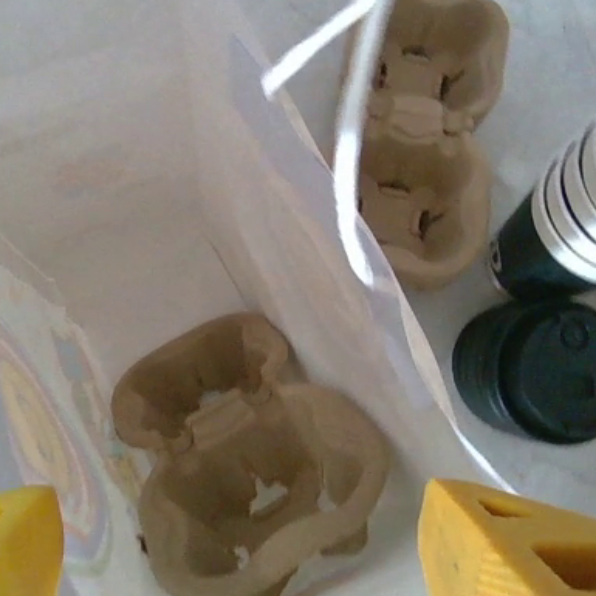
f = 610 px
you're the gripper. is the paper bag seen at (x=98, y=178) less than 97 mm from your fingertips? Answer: No
